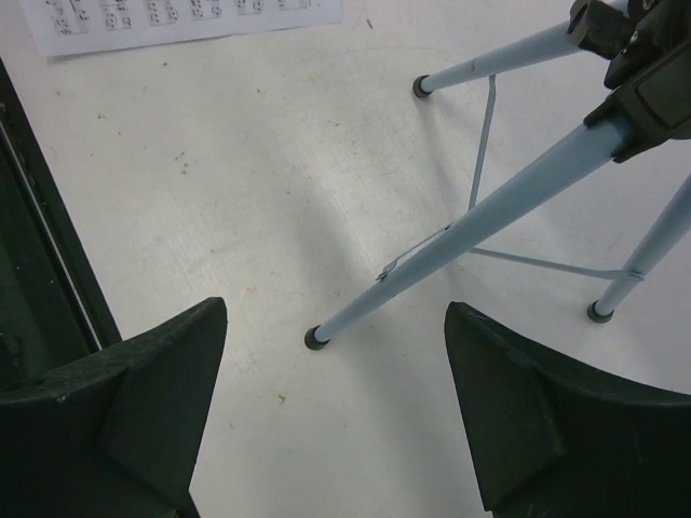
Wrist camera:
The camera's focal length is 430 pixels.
The gripper's remaining advance to be level with the tripod leg seen at (673, 223) is 5 centimetres.
To grasp the tripod leg seen at (673, 223), the jaws have to slide right.
